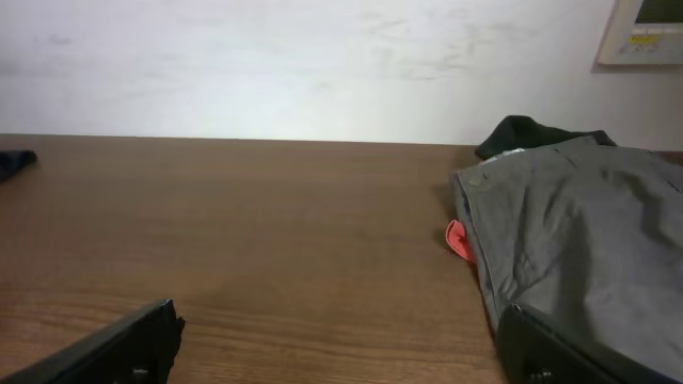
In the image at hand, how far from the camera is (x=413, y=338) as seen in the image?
282mm

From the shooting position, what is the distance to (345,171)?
532mm

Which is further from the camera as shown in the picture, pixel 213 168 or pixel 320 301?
pixel 213 168

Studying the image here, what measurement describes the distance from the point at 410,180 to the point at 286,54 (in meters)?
0.286

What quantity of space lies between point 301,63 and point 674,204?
49.9cm

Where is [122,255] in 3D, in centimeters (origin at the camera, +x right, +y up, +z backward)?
(-23.6, -7.1, -37.5)

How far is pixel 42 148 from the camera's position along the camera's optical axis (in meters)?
0.624

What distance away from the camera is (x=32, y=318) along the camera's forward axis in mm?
304

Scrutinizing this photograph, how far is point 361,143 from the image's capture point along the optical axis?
622mm

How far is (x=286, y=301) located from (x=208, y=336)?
0.232ft

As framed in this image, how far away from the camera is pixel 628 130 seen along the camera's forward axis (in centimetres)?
57.1

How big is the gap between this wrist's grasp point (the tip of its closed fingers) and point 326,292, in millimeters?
239

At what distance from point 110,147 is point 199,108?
0.174 meters

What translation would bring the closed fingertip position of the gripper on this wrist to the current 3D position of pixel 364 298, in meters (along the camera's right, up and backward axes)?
(0.024, -0.064, -0.225)

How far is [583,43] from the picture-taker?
0.509m

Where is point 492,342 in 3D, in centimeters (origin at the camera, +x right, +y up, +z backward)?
(12.4, -12.3, -27.8)

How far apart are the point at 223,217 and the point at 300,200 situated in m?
0.100

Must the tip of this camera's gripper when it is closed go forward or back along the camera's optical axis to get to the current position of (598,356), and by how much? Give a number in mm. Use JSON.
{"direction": "back", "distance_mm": 32}

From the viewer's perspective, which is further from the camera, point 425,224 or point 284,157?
point 284,157

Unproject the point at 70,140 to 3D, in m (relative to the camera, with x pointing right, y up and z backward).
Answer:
(-0.512, 0.097, -0.656)

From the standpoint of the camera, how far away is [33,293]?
328mm

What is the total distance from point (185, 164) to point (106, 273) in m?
0.243

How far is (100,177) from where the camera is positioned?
526mm

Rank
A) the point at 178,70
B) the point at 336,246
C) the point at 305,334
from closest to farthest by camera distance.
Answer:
the point at 305,334
the point at 336,246
the point at 178,70

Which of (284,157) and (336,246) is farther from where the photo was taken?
(284,157)

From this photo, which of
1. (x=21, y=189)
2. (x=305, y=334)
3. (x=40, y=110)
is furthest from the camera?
(x=40, y=110)

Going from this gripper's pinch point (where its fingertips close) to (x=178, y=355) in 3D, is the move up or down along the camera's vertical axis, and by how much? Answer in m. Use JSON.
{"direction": "down", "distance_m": 0.096}
